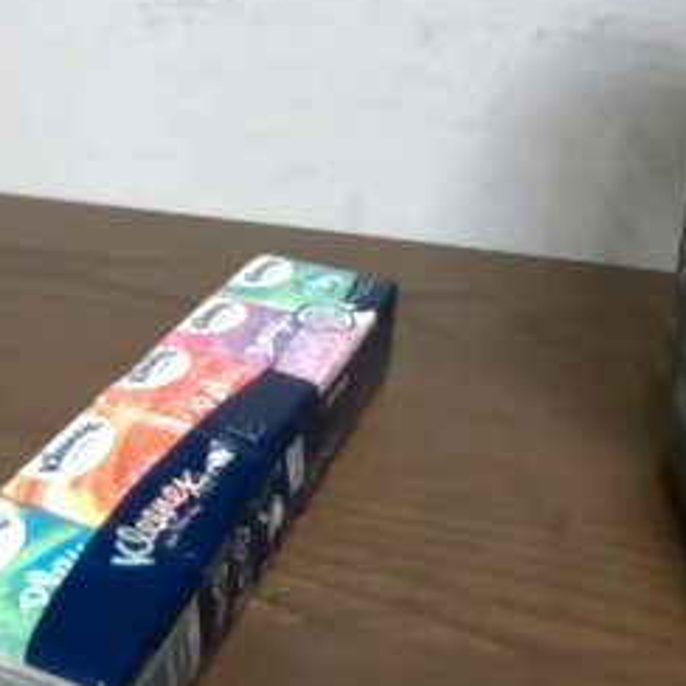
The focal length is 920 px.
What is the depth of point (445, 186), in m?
0.601
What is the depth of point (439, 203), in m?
0.608
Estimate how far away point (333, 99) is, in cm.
58.2
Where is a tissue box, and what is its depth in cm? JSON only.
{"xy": [63, 611], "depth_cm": 25.2}
